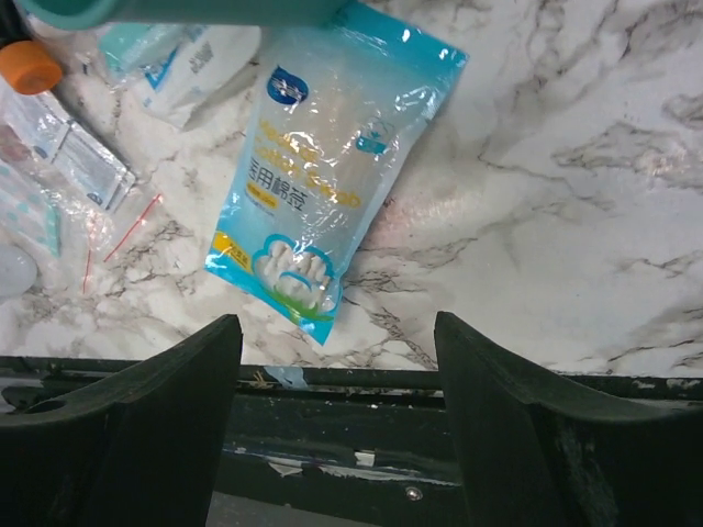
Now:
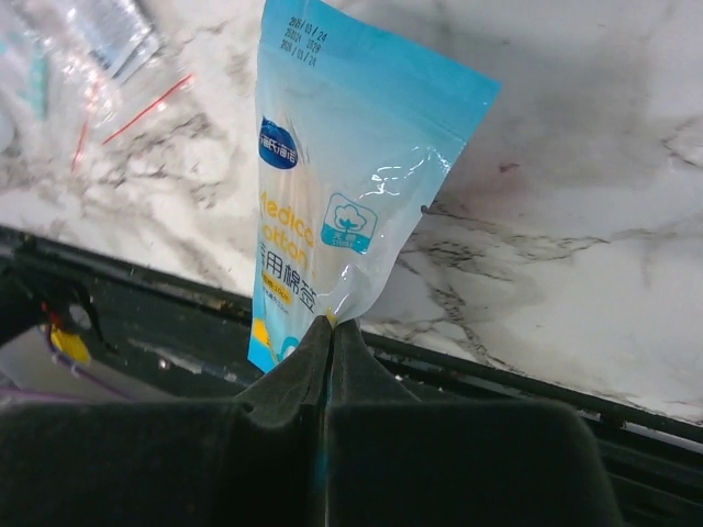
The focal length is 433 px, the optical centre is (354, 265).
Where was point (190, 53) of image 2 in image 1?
[157, 178]
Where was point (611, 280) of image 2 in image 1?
[492, 268]
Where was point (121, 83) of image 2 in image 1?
[112, 213]
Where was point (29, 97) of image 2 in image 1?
[46, 240]
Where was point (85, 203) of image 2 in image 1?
[96, 318]
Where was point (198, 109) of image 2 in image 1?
[169, 217]
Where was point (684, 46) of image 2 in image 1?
[461, 96]
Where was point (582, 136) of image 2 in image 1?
[428, 167]
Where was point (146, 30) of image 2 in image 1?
[125, 169]
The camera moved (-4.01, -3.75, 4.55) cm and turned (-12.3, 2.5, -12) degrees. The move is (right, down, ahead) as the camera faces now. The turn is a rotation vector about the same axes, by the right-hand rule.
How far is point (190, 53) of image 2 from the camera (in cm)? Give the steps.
Match in image 1: (157, 178)
Lens distortion: small
Without the rotation = (157, 178) rotated by (12.3, -2.5, 12) degrees = (152, 26)
Disparity in x = 152 - 190 = -38 px
Pixels from centre = 152 - 354 = -202 px
Depth = (focal length × move right - pixels from centre × move ahead) / disparity = (433 × (-4.01) - (-202) × 4.55) / (-38) = (-1736.33 - (-919.1)) / (-38) = -817.23 / (-38) = 21.5 cm
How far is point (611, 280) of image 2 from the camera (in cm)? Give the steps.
Match in image 1: (492, 268)
Lens distortion: small
Without the rotation = (492, 268) rotated by (12.3, -2.5, 12) degrees = (479, 202)
Disparity in x = 479 - 611 = -132 px
Pixels from centre = 479 - 354 = 125 px
Depth = (focal length × move right - pixels from centre × move ahead) / disparity = (433 × (-4.01) - 125 × 4.55) / (-132) = (-1736.33 - 568.75) / (-132) = -2305.08 / (-132) = 17.5 cm
